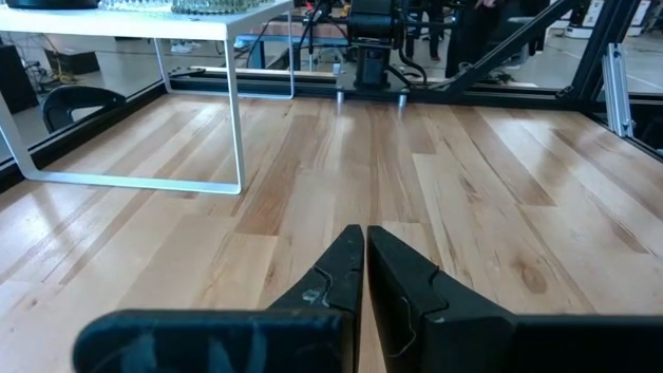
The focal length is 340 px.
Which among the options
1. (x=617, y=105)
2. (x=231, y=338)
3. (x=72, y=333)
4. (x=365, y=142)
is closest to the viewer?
(x=231, y=338)

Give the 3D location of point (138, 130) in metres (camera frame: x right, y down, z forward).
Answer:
(-0.263, -0.077, 0.467)

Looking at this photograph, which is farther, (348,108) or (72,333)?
(348,108)

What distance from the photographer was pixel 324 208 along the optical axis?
1.070ft

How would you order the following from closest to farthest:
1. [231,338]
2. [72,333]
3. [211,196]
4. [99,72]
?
[231,338]
[72,333]
[211,196]
[99,72]

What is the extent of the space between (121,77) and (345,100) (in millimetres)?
3522

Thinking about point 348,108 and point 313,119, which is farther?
point 348,108

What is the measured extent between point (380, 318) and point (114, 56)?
4.501 meters

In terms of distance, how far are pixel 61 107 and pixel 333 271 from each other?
1.794 feet

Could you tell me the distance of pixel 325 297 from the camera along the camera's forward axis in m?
0.063

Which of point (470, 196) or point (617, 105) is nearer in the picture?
point (470, 196)

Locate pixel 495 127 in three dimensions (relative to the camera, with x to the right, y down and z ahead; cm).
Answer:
(25.2, -9.1, 52.2)

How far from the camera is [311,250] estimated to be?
27.7cm

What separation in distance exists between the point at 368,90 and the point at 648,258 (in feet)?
1.409

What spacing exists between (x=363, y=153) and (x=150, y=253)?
0.261 metres

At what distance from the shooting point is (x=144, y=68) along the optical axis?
11.258ft

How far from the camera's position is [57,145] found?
391 millimetres

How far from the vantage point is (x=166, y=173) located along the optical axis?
0.373 metres

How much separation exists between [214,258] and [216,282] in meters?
0.026

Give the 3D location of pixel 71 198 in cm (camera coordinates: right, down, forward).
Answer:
(-25.0, 1.1, 32.7)

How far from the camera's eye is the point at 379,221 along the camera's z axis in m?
0.313

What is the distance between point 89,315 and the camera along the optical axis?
0.218 metres

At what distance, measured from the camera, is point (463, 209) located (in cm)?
33.2
